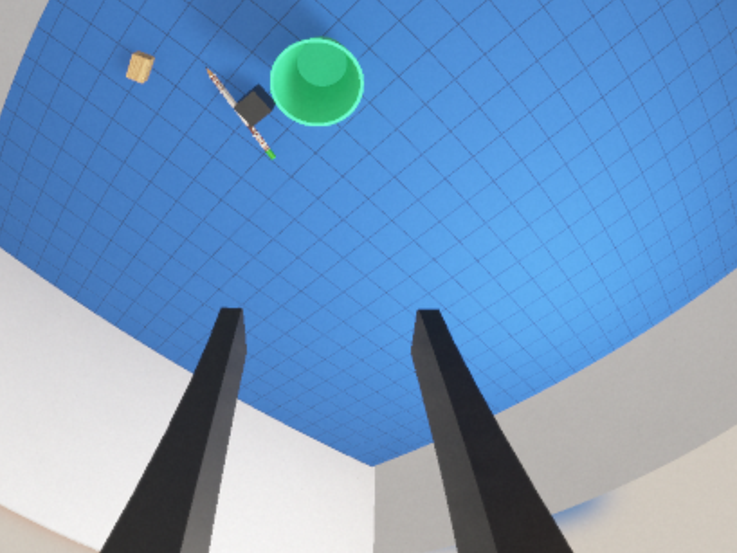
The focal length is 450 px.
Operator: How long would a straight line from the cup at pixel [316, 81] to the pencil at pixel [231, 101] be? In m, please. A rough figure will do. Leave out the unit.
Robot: 0.10
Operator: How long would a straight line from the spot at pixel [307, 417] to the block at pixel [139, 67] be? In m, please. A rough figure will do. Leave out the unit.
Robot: 0.71
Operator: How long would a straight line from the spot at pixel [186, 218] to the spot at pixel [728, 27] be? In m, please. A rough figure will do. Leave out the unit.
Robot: 0.77
